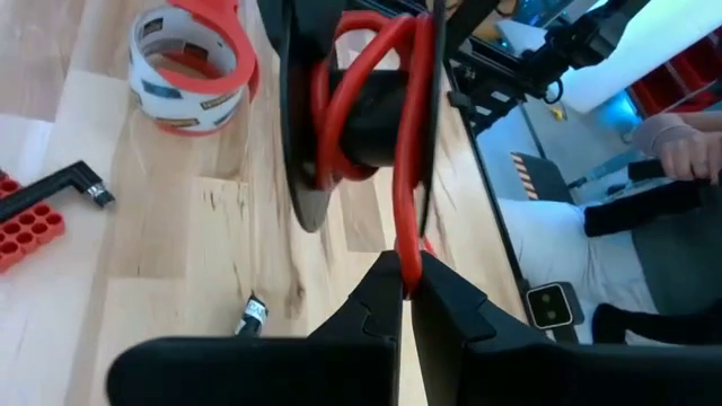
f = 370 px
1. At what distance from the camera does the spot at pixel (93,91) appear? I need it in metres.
0.270
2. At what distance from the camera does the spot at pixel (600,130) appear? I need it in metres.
3.332
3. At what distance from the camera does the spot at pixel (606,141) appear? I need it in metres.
3.292
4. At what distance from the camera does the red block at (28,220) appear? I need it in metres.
0.207
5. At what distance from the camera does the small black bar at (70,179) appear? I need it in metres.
0.224
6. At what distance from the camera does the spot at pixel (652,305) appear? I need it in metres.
0.651
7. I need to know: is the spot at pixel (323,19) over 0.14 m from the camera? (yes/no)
no
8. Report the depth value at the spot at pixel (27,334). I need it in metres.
0.194
